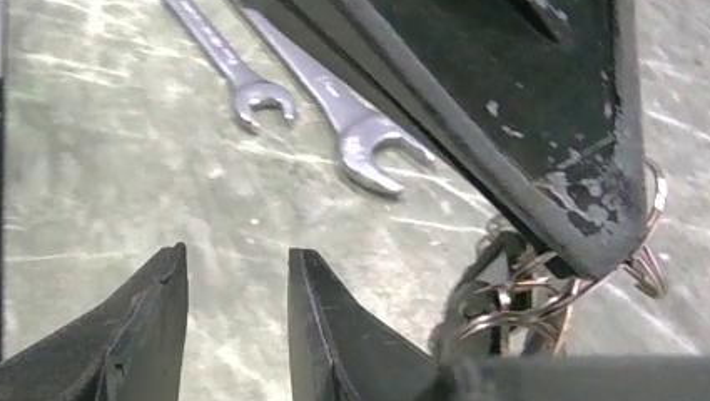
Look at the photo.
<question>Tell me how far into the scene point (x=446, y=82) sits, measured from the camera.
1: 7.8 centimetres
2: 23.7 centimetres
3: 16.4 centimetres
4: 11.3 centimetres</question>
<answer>4</answer>
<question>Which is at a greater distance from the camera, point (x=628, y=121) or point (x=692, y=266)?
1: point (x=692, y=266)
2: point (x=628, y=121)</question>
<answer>1</answer>
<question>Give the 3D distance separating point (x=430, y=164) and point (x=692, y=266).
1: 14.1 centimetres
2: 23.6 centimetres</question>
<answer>1</answer>
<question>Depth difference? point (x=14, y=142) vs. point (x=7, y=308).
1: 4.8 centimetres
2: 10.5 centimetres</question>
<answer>1</answer>
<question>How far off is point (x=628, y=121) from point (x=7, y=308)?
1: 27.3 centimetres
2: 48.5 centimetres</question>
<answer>1</answer>
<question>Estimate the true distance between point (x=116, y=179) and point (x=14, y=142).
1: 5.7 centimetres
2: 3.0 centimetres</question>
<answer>1</answer>
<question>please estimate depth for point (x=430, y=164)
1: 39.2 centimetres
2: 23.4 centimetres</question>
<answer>1</answer>
